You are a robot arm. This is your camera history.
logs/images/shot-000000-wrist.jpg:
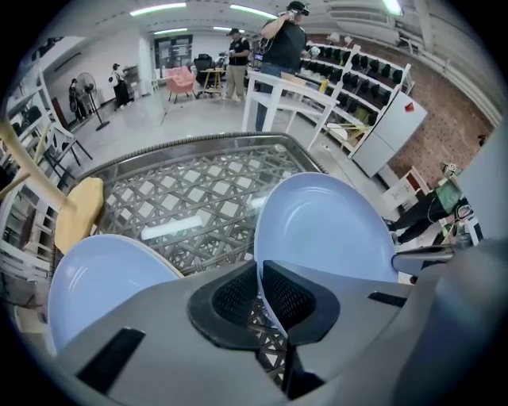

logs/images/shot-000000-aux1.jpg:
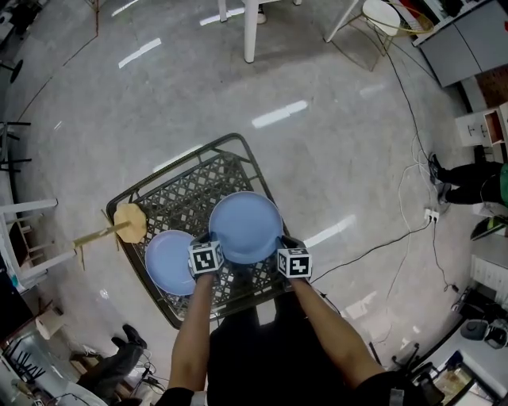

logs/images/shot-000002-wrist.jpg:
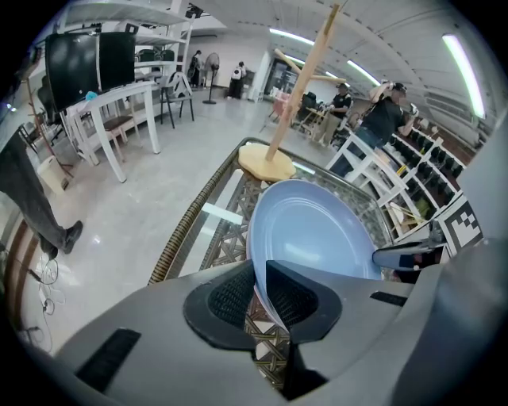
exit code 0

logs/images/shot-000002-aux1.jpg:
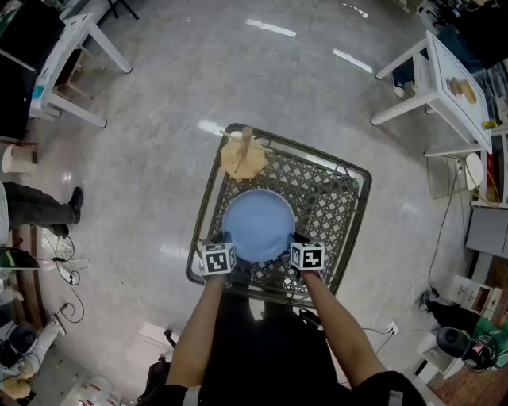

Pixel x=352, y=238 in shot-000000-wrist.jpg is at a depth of 6.4 in.
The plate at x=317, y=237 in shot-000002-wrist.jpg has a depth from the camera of 6.8 in.
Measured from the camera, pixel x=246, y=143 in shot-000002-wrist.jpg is 13.5 in away.
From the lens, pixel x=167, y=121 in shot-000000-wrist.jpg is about 58.0 in away.
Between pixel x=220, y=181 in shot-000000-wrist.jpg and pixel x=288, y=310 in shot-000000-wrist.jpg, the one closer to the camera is pixel x=288, y=310 in shot-000000-wrist.jpg.
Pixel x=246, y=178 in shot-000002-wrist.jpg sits 10.3 in from the camera.
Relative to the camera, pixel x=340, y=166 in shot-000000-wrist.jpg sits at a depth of 64.2 in.
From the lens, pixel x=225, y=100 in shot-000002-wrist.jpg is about 129.4 in away.
